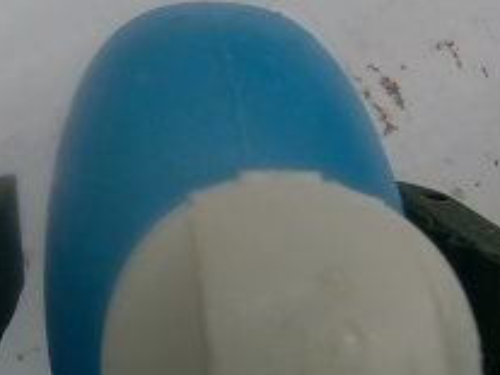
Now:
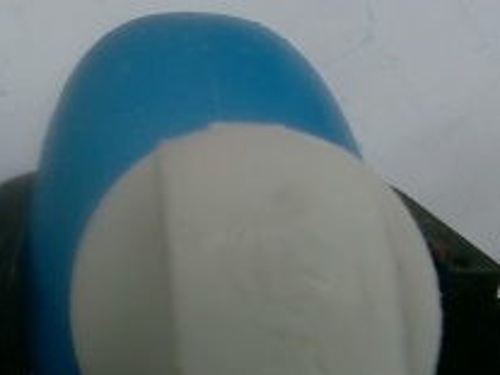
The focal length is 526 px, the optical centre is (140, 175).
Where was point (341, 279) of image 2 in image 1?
moved
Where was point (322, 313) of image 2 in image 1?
moved
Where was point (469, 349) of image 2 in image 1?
on the gripper
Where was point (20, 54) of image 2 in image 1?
out of view
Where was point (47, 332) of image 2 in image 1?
on the gripper
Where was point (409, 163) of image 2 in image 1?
out of view
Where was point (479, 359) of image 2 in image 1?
on the gripper
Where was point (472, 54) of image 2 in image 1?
out of view
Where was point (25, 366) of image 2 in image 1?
on the gripper
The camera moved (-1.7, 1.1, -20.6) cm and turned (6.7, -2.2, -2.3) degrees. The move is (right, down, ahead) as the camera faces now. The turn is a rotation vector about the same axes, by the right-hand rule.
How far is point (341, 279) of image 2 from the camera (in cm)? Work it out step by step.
In image 1: it moved, so can't triangulate
Depth by eye ≈ 5.3 cm
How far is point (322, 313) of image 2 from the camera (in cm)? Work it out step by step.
In image 1: it moved, so can't triangulate
Depth by eye ≈ 5.2 cm
